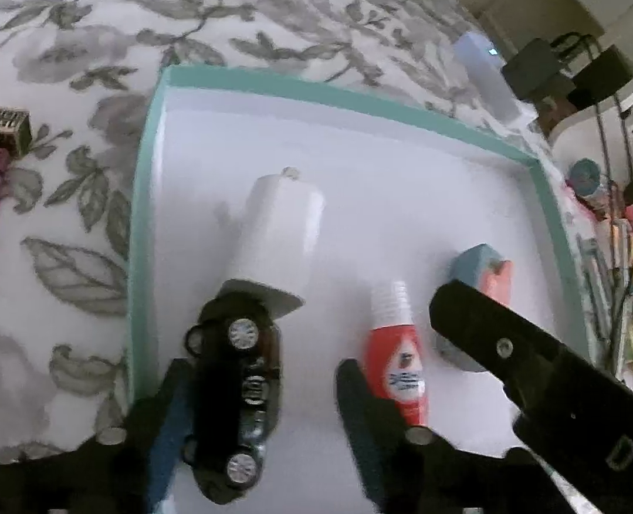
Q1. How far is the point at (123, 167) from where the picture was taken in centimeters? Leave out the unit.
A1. 15.0

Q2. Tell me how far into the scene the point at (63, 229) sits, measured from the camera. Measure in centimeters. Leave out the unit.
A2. 13.0

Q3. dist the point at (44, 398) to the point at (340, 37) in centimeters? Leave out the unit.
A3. 30.9

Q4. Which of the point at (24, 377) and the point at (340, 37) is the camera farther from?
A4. point at (340, 37)

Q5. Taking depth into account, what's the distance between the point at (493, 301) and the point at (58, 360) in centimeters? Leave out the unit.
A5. 16.1

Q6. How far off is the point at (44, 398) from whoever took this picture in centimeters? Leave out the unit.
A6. 10.5

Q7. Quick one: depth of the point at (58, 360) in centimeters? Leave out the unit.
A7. 11.3

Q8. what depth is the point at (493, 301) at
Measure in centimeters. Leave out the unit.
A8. 10.6

